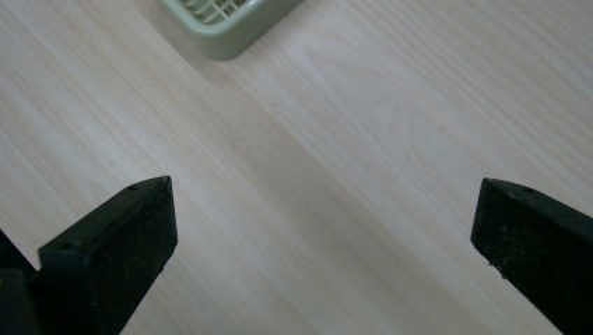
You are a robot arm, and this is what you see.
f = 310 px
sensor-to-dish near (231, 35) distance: 7.8 inches
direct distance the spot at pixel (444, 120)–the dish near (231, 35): 6.2 inches
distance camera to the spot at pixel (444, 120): 8.5 inches
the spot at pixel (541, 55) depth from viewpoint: 8.7 inches
